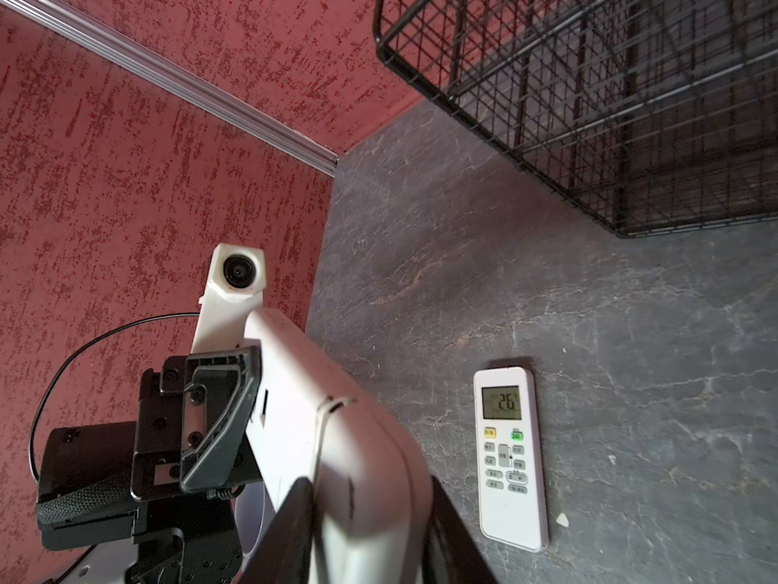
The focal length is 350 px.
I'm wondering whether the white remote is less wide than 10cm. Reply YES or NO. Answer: YES.
